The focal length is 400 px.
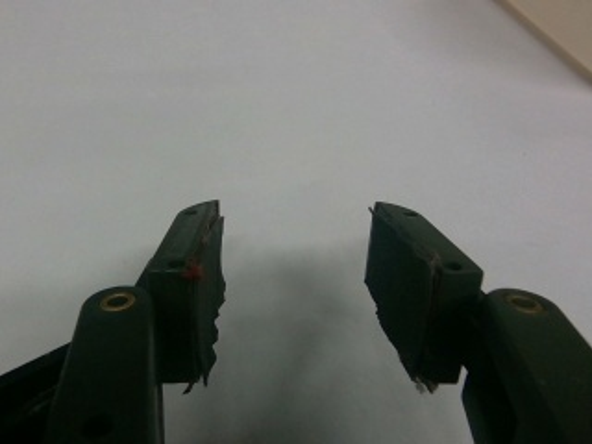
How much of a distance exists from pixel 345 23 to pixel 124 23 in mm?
120

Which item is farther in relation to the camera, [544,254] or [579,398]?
[544,254]

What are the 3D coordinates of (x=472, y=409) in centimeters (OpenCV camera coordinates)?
(3.0, 3.2, 7.1)

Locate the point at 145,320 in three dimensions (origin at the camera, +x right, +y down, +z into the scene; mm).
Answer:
(-23, 15, 60)

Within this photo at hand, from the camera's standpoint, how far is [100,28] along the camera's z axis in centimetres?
20.3

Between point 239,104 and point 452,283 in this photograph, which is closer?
point 452,283

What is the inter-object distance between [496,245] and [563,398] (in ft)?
0.323

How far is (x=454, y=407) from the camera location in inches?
4.31

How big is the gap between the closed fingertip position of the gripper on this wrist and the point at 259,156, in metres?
0.057

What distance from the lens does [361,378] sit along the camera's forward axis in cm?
11.2

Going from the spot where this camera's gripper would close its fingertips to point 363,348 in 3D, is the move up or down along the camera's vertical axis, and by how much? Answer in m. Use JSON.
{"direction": "down", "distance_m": 0.029}

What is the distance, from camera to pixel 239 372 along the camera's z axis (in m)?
0.109

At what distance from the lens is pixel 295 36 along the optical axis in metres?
0.212

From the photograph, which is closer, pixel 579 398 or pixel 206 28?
pixel 579 398

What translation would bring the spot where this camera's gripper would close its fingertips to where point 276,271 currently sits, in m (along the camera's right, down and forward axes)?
(-0.005, 0.008, 0.015)

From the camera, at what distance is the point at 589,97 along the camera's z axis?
198 millimetres

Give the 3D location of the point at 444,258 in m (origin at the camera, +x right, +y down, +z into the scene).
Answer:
(0.027, 0.007, 0.076)

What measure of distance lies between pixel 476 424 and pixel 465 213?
94 millimetres

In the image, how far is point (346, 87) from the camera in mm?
189

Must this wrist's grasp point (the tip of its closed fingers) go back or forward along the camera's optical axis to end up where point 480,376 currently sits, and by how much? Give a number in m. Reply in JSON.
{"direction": "back", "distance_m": 0.045}

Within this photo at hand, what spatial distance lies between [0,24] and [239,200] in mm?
175

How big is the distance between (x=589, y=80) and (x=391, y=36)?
0.318 feet

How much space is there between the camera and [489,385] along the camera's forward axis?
6.6 cm

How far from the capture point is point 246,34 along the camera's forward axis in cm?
21.0

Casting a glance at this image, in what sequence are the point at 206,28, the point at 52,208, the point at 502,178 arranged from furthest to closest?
the point at 206,28, the point at 502,178, the point at 52,208

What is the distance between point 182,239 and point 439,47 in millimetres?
193

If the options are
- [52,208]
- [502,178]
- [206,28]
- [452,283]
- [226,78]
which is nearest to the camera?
[452,283]
